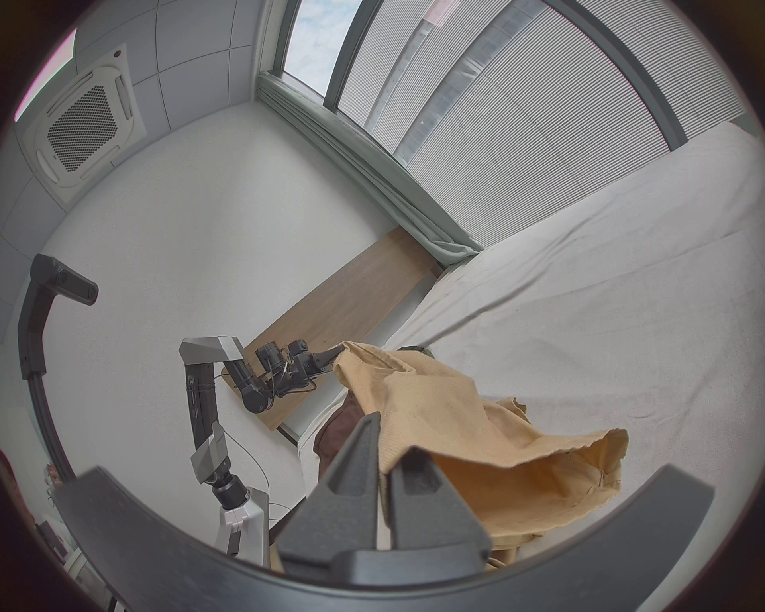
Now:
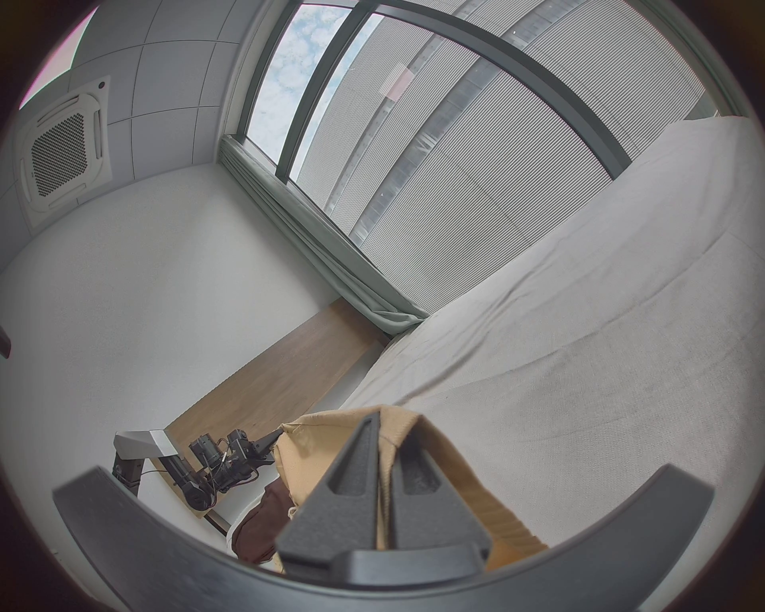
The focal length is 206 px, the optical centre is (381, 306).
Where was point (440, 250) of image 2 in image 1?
[501, 186]
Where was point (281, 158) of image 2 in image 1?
[329, 88]
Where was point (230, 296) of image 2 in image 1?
[292, 227]
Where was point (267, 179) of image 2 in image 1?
[317, 111]
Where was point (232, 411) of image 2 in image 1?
[304, 330]
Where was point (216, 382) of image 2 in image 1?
[287, 306]
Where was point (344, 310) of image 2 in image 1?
[402, 239]
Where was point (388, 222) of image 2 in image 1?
[450, 154]
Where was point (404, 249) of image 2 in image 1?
[464, 182]
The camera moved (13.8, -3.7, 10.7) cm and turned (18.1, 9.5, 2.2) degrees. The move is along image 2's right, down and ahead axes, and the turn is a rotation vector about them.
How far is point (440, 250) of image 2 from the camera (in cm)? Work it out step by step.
Match in image 1: (501, 186)
Lens distortion: too large to triangulate
Estimated depth ≈ 107.5 cm
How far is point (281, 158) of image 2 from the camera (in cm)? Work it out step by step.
Match in image 1: (329, 88)
Lens distortion: too large to triangulate
Estimated depth ≈ 133.4 cm
